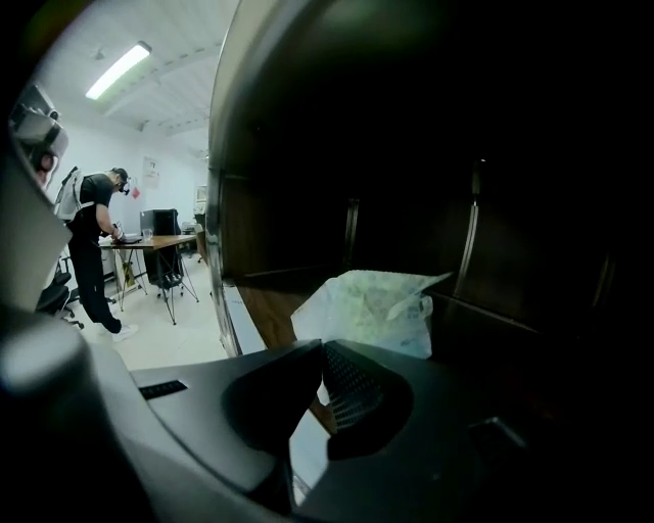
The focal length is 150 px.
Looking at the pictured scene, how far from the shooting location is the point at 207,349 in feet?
2.76

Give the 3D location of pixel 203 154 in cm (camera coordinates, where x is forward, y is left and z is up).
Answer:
(253.1, 280.2, 244.7)

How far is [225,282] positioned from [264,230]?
0.14 meters

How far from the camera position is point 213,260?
0.28m

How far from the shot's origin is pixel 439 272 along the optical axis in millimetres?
304

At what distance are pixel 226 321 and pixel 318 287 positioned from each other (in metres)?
0.24

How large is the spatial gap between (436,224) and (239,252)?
1.485ft

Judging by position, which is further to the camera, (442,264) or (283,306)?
(442,264)

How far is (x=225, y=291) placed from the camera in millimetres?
252

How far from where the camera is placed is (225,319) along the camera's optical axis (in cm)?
31.4

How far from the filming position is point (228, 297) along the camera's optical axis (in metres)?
0.23

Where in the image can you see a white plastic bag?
[368, 307]

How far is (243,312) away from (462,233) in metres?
0.43

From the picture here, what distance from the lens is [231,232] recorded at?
29.3 cm

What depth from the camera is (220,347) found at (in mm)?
890

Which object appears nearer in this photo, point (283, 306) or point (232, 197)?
point (283, 306)

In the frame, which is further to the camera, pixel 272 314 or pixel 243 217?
pixel 243 217

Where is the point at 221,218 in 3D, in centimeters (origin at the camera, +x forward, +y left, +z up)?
(27.2, 21.4, 8.8)
